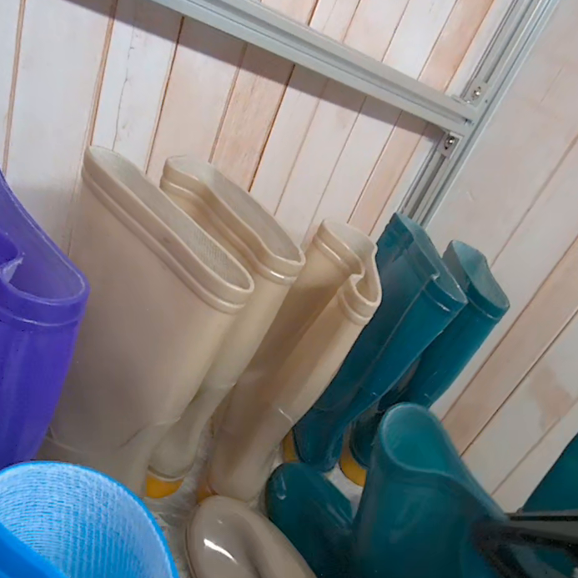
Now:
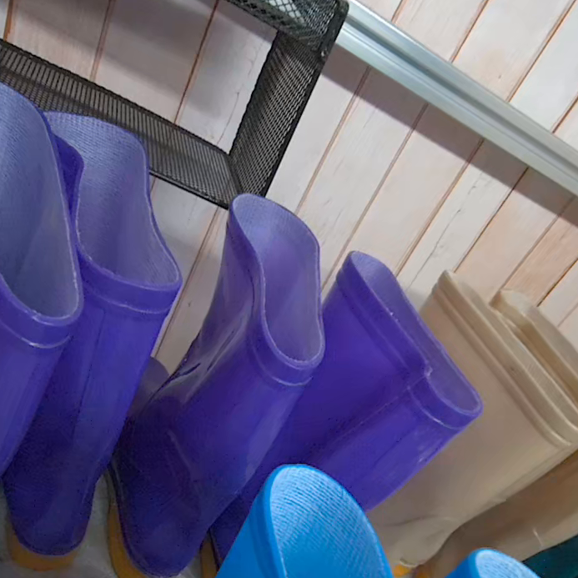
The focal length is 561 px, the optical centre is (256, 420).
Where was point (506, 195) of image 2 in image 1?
[172, 52]
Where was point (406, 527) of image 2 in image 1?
[133, 444]
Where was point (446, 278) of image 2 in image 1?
[90, 157]
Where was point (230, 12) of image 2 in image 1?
out of view
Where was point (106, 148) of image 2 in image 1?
out of view
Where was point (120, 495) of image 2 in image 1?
out of view
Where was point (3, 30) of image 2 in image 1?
out of view
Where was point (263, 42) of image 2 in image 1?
out of view
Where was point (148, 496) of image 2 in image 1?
out of view
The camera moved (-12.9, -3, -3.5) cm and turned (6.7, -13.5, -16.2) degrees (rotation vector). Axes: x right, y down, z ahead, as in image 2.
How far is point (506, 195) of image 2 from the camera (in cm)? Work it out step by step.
Same point in image 1: (172, 52)
Lens distortion: small, but non-square pixels can throw off triangulation
Depth ≈ 58.4 cm
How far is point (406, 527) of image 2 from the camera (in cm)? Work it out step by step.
Same point in image 1: (133, 444)
Lens distortion: small, but non-square pixels can throw off triangulation
Depth ≈ 47.1 cm
